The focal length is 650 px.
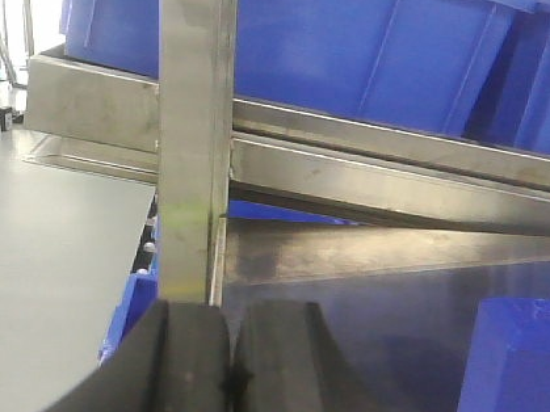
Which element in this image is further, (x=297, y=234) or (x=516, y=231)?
(x=516, y=231)

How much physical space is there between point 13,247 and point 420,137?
1716 millimetres

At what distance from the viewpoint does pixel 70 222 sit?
2.262 metres

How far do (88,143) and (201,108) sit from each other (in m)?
0.133

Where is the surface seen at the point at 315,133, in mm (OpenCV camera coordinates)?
(39, -70, 626)

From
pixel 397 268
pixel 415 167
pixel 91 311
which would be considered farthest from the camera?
pixel 91 311

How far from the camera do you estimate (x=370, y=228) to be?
0.598 m

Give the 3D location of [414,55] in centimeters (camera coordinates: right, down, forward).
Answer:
(14.3, -15.6, 68.9)

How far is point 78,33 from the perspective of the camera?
603 millimetres

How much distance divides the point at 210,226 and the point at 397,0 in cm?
29.7

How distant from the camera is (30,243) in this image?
2.078 metres

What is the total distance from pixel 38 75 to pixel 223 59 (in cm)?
17.4

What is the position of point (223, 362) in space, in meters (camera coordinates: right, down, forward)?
(-0.008, 0.023, 0.097)

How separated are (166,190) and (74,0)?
20.2 cm

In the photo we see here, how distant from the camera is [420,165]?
2.128ft

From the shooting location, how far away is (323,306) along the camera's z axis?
0.453 m

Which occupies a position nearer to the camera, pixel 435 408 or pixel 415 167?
pixel 435 408

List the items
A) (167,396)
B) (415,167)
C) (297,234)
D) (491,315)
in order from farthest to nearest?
(415,167)
(297,234)
(491,315)
(167,396)

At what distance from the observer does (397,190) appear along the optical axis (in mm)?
614

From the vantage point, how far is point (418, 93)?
0.705 meters

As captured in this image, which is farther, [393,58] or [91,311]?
[91,311]

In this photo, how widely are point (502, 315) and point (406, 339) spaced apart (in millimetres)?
118

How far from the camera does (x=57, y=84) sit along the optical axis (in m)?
0.573
